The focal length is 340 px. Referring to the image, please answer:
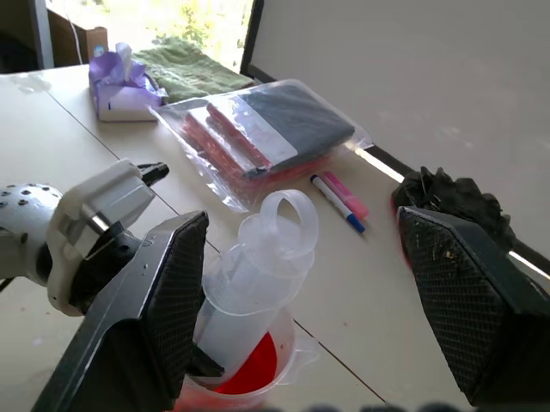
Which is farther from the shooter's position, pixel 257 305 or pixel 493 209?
pixel 493 209

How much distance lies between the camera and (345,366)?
35.0 cm

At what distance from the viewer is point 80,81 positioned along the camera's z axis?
22.95 inches

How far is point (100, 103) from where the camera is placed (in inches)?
19.82

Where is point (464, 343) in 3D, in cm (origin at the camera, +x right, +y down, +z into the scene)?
(4.0, 2.8, 7.0)

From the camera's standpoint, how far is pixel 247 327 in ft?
0.677

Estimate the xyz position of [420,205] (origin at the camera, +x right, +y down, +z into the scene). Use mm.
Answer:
(206, -2, 467)

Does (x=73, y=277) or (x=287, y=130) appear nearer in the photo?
(x=73, y=277)

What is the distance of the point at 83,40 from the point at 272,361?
1340 mm

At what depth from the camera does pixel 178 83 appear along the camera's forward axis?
620 millimetres

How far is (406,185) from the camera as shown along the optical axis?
20.74 inches

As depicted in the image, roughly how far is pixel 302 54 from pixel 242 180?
0.556 meters

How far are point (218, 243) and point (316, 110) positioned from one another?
12.54 inches

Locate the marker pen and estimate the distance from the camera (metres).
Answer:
[342,196], 0.533 metres

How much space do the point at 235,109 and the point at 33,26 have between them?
3.257ft

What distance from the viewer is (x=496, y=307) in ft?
0.197

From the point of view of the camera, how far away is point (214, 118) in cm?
51.6

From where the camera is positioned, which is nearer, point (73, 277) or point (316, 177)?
point (73, 277)
